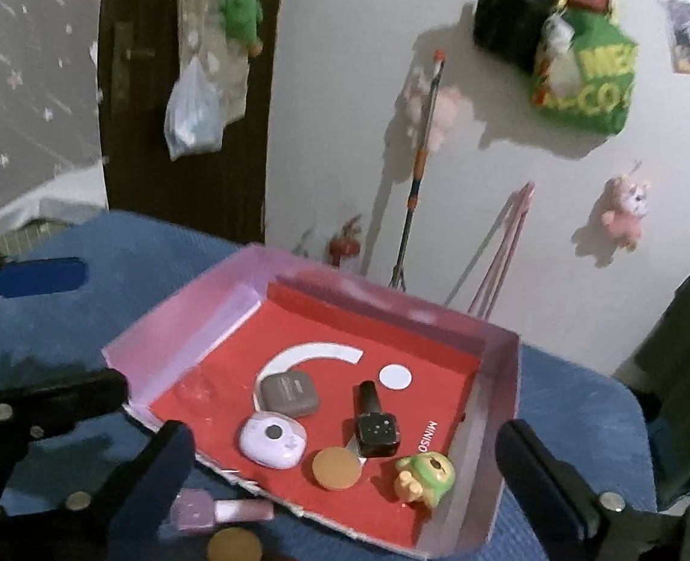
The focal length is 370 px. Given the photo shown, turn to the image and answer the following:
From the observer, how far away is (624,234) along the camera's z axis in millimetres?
989

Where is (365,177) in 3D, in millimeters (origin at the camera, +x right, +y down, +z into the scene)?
(80, -408, 1422)

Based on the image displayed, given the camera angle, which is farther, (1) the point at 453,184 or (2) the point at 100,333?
(1) the point at 453,184

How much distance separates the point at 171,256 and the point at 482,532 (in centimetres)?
51.7

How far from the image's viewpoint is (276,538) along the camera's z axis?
0.707 feet

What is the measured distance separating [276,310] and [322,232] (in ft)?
4.02

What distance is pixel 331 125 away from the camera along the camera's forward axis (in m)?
1.38

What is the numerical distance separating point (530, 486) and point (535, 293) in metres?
1.43

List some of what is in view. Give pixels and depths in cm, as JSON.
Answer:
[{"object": "lilac round case", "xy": [274, 439], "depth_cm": 26.1}, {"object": "gold compact", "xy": [234, 551], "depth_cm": 19.0}, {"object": "orange disc", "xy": [337, 469], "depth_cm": 25.4}, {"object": "brown door", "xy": [149, 99], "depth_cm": 87.0}, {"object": "green figurine", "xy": [422, 478], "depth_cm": 23.5}, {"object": "grey case", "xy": [289, 394], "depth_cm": 31.1}]

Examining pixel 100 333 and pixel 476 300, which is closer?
pixel 100 333

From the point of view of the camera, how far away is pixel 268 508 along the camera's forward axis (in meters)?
0.22

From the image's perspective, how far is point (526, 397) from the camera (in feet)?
1.18

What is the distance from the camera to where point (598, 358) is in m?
1.30

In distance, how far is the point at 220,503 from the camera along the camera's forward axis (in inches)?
8.60

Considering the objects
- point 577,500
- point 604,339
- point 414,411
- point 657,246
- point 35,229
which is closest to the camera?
point 577,500

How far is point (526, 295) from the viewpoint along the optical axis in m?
1.35

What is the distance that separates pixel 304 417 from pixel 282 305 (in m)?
0.15

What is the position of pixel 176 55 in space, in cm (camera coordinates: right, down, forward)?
(-49.8, -69.2, 88.7)
